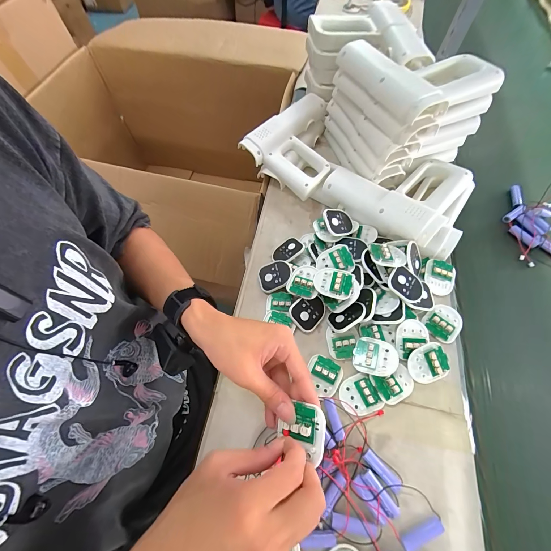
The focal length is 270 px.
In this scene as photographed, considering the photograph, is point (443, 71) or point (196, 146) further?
point (196, 146)

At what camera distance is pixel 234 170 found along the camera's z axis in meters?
1.097

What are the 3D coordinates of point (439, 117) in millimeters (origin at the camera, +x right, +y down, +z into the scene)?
(259, -250, 429)

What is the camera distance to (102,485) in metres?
0.284

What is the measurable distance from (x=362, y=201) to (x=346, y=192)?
0.035 meters

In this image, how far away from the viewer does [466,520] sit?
31.5 centimetres

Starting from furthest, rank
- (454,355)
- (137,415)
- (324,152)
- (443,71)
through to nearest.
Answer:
1. (324,152)
2. (443,71)
3. (454,355)
4. (137,415)

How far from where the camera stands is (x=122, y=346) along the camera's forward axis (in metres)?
0.299

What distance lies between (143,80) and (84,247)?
966 millimetres

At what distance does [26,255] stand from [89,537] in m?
0.292

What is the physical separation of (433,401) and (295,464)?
0.820ft

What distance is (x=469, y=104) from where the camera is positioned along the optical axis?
1.428ft

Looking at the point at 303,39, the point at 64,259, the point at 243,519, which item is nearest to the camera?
the point at 243,519

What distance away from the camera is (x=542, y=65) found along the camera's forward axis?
0.783 metres

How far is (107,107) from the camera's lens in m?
0.982

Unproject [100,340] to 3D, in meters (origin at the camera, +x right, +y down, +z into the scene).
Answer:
(-0.170, 0.063, 0.264)

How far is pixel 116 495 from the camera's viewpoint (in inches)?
12.06

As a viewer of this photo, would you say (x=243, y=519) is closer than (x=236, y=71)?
Yes

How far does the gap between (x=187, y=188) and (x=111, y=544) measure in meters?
0.543

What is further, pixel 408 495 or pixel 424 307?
pixel 424 307

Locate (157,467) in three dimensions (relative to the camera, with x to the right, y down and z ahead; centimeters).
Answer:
(-15.3, 24.9, 35.3)

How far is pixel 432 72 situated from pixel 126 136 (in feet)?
3.480

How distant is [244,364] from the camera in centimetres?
25.7
